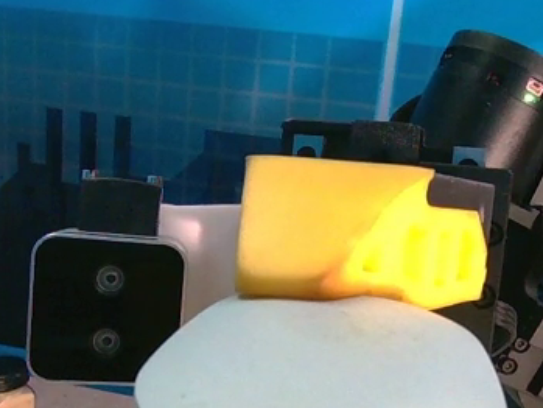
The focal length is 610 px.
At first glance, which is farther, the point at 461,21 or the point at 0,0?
the point at 0,0

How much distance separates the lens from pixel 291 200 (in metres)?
0.099

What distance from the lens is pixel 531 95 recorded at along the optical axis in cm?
21.6

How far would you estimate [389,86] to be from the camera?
24.80 inches

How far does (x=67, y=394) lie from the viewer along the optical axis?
0.664 meters

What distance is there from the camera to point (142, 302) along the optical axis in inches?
6.69

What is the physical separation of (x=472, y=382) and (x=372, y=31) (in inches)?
23.50

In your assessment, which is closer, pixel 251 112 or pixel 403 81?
pixel 403 81

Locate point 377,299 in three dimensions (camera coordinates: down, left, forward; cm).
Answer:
(1.4, -1.6, 8.9)

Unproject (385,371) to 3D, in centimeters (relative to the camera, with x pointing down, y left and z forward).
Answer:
(2.0, -1.3, 6.9)

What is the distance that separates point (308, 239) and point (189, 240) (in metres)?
0.099

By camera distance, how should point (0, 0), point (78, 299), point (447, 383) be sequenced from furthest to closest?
point (0, 0)
point (78, 299)
point (447, 383)

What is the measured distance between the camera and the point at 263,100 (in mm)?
665

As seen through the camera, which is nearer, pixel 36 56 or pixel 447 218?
pixel 447 218

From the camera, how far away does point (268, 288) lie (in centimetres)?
8.7

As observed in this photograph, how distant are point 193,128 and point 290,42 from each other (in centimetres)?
14.2

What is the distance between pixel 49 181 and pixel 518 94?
2.083ft

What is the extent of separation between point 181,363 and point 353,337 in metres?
0.022

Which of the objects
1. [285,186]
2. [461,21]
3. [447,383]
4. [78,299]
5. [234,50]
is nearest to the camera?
[447,383]

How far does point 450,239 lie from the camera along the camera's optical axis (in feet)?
0.369

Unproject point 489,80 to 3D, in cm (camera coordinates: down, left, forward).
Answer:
(-4.5, -7.9, 21.8)

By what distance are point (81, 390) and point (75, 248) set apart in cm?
56.9

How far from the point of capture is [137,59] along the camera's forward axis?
2.277ft
